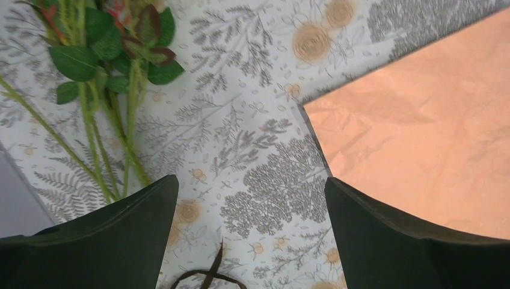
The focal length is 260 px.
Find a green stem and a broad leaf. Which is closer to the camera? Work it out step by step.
Green stem: at (13, 93), depth: about 28.7 cm
Broad leaf: at (75, 59), depth: about 22.7 cm
Comparison: 22.7 < 28.7
Answer: broad leaf
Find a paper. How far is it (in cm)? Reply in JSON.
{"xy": [411, 126], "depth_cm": 27.5}
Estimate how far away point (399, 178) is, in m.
0.29
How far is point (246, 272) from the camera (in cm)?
32.6
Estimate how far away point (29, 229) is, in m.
0.33
